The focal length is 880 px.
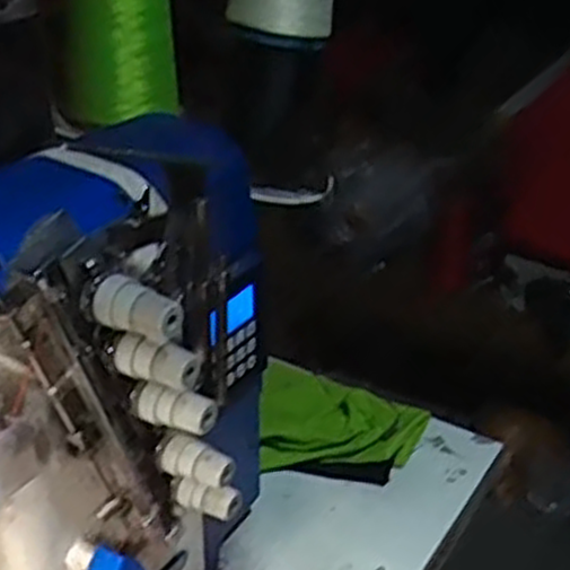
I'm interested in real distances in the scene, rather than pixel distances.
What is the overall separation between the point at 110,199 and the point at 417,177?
1.22 m

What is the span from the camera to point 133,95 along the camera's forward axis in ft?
2.41

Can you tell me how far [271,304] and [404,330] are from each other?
284 mm

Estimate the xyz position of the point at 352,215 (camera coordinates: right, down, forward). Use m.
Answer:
(0.129, -0.130, 1.664)

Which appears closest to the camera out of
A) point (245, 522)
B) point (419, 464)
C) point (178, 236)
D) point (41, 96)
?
point (178, 236)

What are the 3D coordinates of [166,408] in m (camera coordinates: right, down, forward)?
(-0.057, 0.061, 0.441)

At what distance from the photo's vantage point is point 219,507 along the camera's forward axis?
49.6cm

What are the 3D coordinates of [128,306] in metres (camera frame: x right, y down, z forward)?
(-0.067, 0.010, 0.396)

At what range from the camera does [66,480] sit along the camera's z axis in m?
0.47

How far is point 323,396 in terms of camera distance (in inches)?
31.67

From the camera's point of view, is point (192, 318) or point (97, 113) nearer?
point (192, 318)

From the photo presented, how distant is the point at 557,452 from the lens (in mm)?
1714

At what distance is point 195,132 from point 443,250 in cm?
114.3

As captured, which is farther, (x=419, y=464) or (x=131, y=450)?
(x=419, y=464)

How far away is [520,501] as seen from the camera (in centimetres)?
167.7

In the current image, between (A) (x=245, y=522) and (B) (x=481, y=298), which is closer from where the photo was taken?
(A) (x=245, y=522)

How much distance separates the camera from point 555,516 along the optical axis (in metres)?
1.66

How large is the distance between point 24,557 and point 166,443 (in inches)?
3.78

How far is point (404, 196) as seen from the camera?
1.66 m

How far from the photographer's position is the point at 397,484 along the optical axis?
29.11 inches

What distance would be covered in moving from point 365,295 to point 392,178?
0.800 feet

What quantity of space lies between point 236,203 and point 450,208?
46.43 inches

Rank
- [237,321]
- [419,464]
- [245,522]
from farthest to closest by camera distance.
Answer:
[419,464], [245,522], [237,321]
